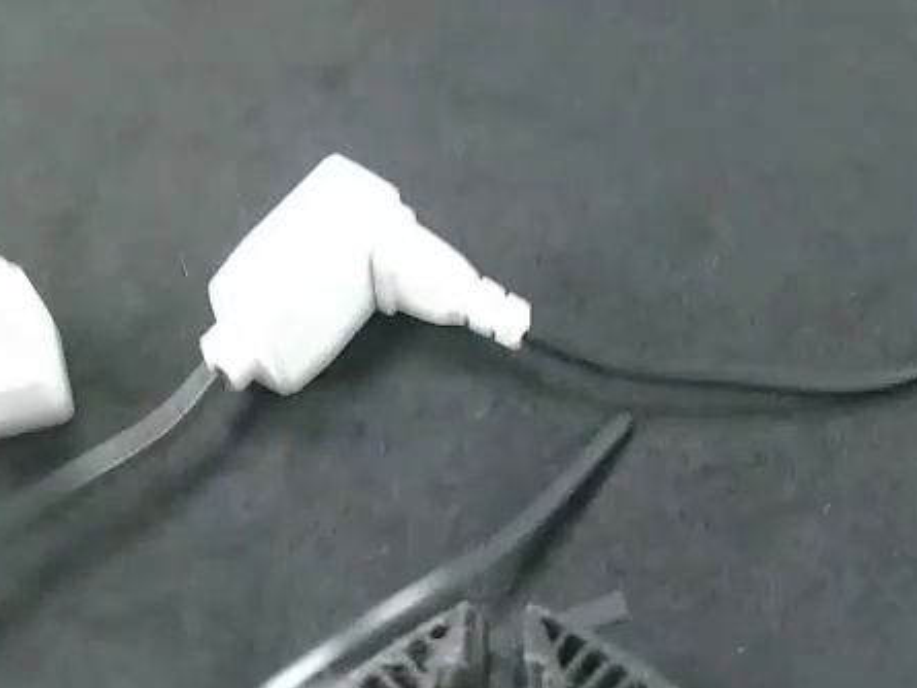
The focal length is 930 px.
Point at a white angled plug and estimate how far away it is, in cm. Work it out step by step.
Position in the image: (322, 274)
Endpoints: (294, 392), (431, 233)
Size in pixels = √((431 - 294)² + (392 - 233)²) = 210 px
Physical size ≈ 4.9 cm
Distance from the camera = focal length × physical size / size in pixels = 930 × 4.9 / 210 = 21.7 cm
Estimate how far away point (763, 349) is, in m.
0.231
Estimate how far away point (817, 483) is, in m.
0.216
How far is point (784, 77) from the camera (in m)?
0.273
